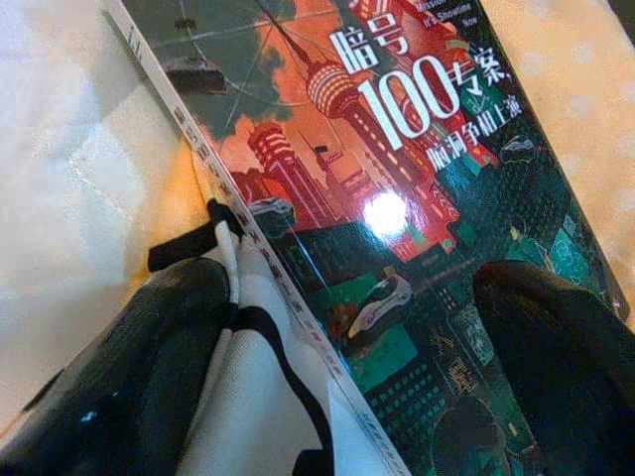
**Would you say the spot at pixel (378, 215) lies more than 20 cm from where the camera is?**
No

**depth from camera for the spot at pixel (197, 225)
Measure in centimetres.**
10.9 cm

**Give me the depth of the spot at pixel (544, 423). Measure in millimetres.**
74 mm

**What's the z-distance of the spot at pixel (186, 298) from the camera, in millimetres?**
74 mm

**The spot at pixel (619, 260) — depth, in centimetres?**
19.8 cm

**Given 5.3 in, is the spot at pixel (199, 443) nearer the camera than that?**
Yes

